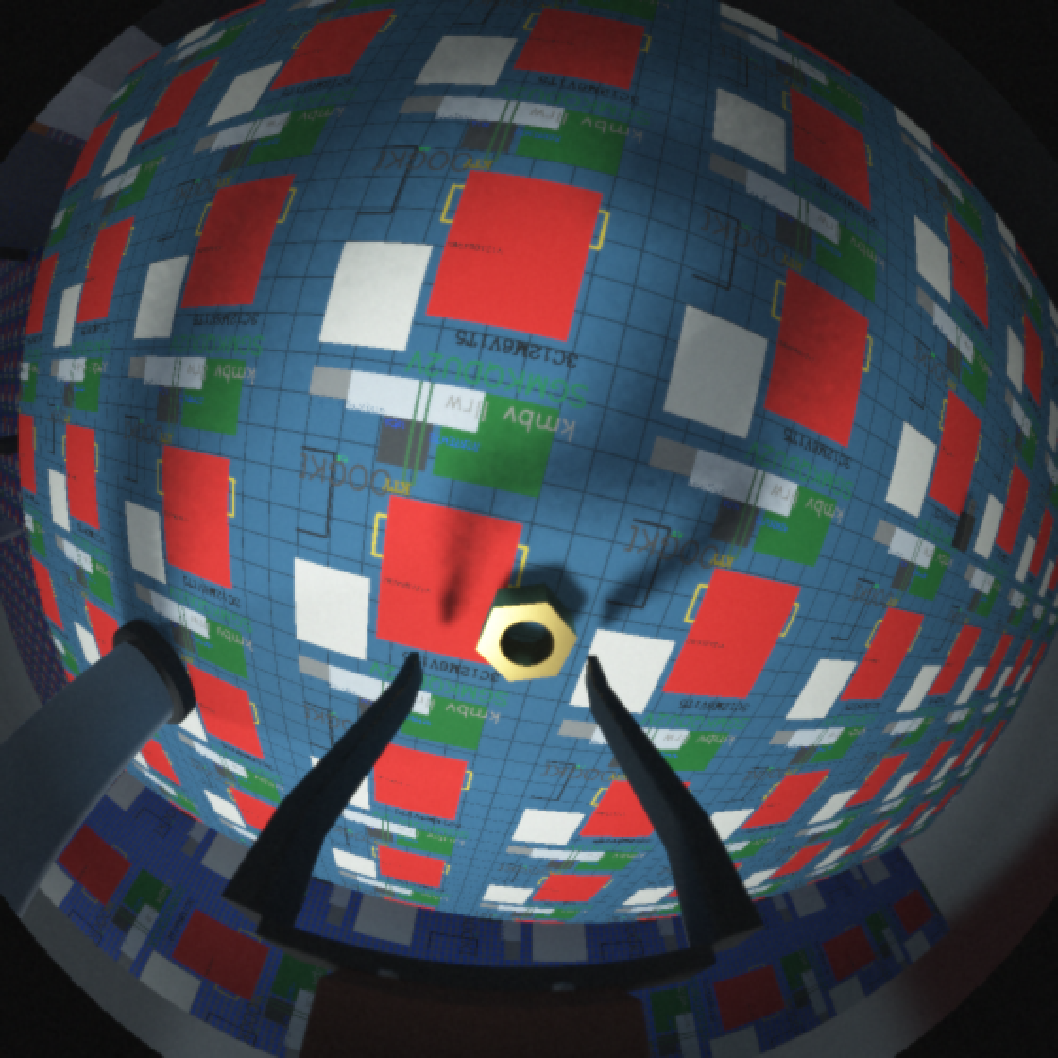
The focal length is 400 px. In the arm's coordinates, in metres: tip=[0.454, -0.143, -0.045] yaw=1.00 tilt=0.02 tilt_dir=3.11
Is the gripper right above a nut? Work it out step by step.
Nut: at (535, 652)
Spot straight below the gripper: (503, 659)
Error right in the image ≈ 0.015 m
Error up in the image ≈ -0.002 m
Image right, in the arm's axes = (cos(yaw), sin(yaw)) = (cos(1.00), sin(1.00)) = (0.540, 0.841)
Image up, in the arm's axes = (-sin(yaw), cos(yaw)) = (-0.841, 0.540)
Move = error right * image right + error up * image up = 0.015 * (0.540, 0.841) + (-0.002) * (-0.841, 0.540) = (0.010, 0.012) m
Goal = tip + move = (0.454, -0.143) + (0.010, 0.012) = (0.464, -0.131) m
Distance to move = sqrt(0.010^2 + 0.012^2) = 0.016 m
Lined up (within 0.02 m)? 0.016 < 0.02, so yes
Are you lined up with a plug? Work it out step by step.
Plug: at (964, 526)
Spot straight below the gripper: (503, 659)
Error right in the image ≈ 0.328 m
Error up in the image ≈ 0.061 m
Image right, in the arm's axes = (cos(yaw), sin(yaw)) = (cos(1.00), sin(1.00)) = (0.540, 0.841)
Image up, in the arm's axes = (-sin(yaw), cos(yaw)) = (-0.841, 0.540)
Move = error right * image right + error up * image up = 0.328 * (0.540, 0.841) + 0.061 * (-0.841, 0.540) = (0.126, 0.309) m
Goal = tip + move = (0.454, -0.143) + (0.126, 0.309) = (0.580, 0.166) m
Distance to move = sqrt(0.126^2 + 0.309^2) = 0.334 m
Lined up (within 0.02 m)? 0.334 >= 0.02, so no
